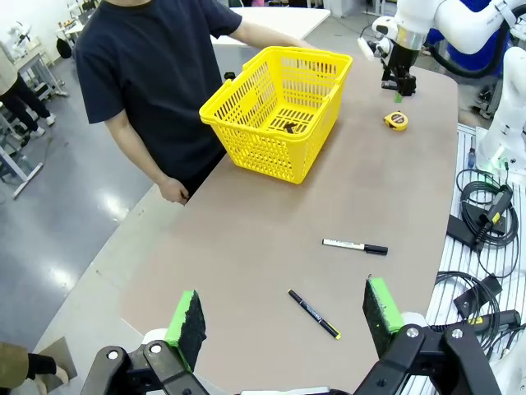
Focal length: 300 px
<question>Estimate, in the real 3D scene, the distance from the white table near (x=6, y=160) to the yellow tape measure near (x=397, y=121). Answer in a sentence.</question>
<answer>The vector from the white table near (x=6, y=160) to the yellow tape measure near (x=397, y=121) has a length of 318.8 centimetres.</answer>
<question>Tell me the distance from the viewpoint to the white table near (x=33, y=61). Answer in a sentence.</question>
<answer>Looking through the camera, the white table near (x=33, y=61) is about 285.9 centimetres away.</answer>
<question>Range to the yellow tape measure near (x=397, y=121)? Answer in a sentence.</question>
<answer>The yellow tape measure near (x=397, y=121) has a depth from the camera of 76.1 centimetres.</answer>
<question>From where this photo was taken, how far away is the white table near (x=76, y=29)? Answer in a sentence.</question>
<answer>Seen from the camera, the white table near (x=76, y=29) lies at a depth of 348.9 centimetres.</answer>
